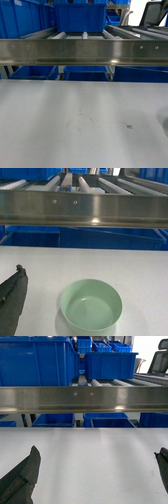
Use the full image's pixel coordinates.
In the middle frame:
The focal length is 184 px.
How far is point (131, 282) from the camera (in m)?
0.47
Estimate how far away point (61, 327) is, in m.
0.35
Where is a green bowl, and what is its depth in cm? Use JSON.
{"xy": [91, 307], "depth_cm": 39.6}
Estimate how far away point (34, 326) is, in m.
0.35
